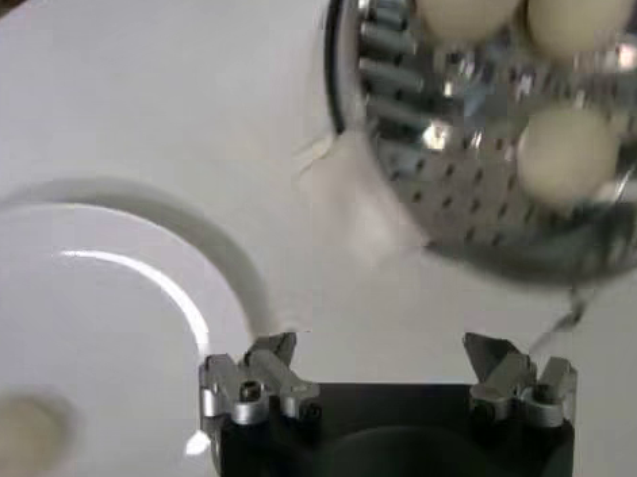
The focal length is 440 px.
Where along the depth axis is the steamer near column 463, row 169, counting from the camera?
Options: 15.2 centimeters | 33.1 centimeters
33.1 centimeters
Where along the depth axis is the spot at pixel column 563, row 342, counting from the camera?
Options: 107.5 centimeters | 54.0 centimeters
54.0 centimeters
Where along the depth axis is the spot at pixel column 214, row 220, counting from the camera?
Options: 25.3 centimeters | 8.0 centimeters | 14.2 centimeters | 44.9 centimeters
44.9 centimeters
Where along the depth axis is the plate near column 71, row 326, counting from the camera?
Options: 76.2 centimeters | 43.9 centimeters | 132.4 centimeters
43.9 centimeters
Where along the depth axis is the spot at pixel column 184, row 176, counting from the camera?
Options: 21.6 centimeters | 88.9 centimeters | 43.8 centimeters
43.8 centimeters
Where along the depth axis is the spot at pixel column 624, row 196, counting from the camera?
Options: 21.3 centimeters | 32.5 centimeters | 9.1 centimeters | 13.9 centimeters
32.5 centimeters
